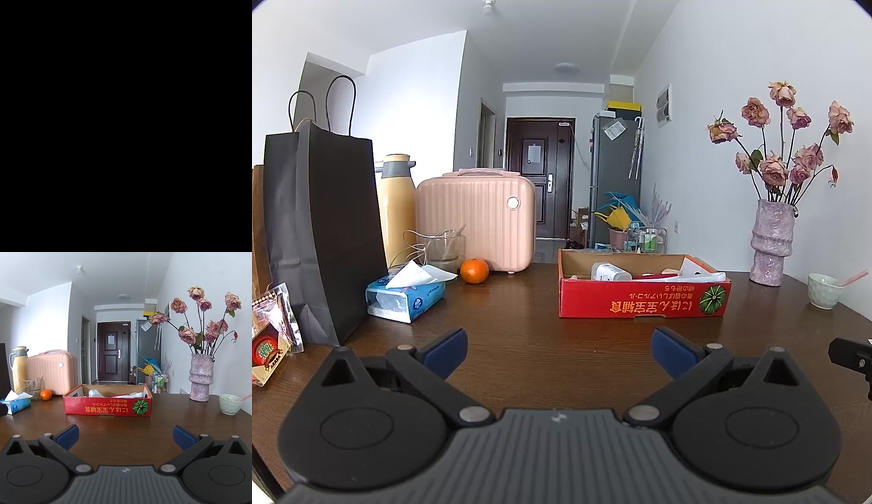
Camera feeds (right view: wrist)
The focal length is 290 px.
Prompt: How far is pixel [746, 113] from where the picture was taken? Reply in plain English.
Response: Somewhere near 52.5 cm.

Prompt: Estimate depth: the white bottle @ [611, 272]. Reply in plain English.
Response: Maybe 54.5 cm.

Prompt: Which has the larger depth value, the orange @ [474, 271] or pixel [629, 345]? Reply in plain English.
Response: I think the orange @ [474, 271].

